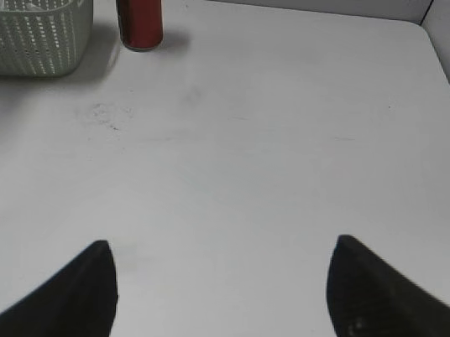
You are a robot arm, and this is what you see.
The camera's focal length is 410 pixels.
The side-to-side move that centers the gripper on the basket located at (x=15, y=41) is 8 inches left.
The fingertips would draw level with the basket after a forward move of 14 inches.
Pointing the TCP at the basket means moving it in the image up.
